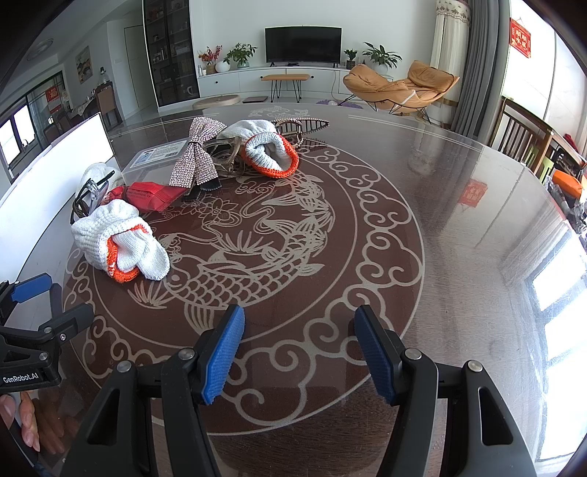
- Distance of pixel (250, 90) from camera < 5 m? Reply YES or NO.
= YES
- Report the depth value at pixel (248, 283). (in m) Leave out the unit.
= 0.142
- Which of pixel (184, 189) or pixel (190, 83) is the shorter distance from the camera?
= pixel (184, 189)
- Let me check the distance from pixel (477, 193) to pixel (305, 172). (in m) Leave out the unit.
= 0.222
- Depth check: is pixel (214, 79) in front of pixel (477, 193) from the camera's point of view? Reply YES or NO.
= NO
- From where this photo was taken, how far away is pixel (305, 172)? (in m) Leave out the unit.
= 0.221
